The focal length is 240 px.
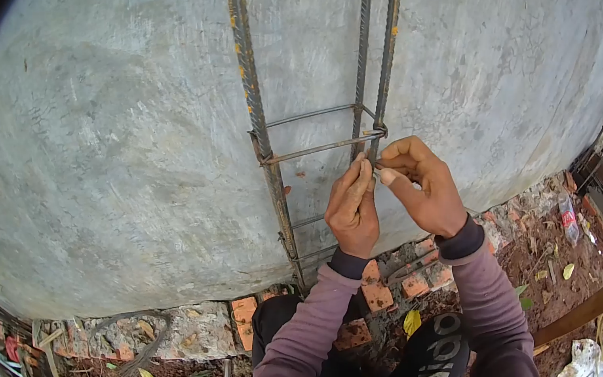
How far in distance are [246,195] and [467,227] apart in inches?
12.71

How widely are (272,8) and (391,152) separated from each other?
0.215m

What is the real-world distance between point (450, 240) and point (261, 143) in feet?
0.761

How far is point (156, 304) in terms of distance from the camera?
1.985 ft

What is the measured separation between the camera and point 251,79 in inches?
6.92

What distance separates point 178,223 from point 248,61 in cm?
32.5

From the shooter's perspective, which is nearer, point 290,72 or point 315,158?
point 290,72

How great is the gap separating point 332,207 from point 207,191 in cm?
19.2

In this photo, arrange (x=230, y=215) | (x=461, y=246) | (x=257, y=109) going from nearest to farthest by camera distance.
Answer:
(x=257, y=109) < (x=461, y=246) < (x=230, y=215)

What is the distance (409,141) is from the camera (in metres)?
0.260

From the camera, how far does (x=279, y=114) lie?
295mm

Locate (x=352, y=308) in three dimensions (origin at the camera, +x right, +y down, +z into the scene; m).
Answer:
(0.162, 0.391, 0.715)

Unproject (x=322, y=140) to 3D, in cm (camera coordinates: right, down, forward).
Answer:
(2.9, -6.8, 34.1)

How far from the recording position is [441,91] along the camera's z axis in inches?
12.44

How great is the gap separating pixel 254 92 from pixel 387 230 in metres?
0.576

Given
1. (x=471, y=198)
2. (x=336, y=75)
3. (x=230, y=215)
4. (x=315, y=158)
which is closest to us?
(x=336, y=75)

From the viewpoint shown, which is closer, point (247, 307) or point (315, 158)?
point (315, 158)

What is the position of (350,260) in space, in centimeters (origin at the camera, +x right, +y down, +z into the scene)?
(6.9, 10.2, 32.9)

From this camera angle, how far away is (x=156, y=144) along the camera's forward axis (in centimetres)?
27.2

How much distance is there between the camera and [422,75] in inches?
11.32

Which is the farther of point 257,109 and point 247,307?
point 247,307

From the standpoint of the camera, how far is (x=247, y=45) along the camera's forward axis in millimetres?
154

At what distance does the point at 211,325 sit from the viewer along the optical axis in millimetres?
621
